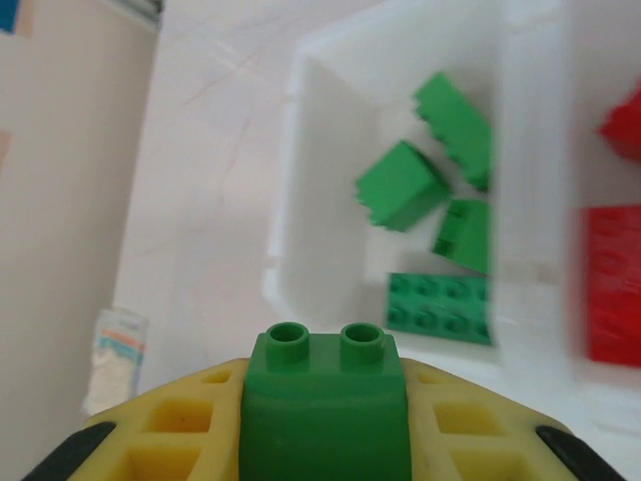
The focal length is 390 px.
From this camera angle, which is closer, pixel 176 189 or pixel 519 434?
pixel 519 434

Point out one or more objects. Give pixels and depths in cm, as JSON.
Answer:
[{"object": "green two-stud brick", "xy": [323, 381], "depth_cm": 7.2}]

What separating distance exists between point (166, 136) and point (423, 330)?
0.377 metres

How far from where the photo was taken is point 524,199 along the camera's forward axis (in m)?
0.130

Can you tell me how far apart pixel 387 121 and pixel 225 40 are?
0.783ft

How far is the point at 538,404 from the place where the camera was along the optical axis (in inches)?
5.98

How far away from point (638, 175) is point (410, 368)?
0.163 metres

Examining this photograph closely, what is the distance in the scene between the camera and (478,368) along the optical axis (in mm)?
163

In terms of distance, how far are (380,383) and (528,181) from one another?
9.4 cm

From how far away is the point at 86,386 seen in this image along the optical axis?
1.688 ft

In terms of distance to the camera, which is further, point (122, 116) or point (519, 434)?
point (122, 116)

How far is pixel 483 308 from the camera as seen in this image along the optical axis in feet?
0.610

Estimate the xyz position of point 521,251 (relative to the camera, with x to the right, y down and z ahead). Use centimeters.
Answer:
(6.6, 0.3, 12.8)

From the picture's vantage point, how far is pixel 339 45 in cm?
20.4

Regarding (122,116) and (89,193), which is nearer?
(89,193)

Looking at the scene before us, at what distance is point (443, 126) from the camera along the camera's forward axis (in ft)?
0.660

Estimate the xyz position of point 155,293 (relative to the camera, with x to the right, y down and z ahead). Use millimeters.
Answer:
(-171, 55, 413)

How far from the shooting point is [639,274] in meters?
0.153
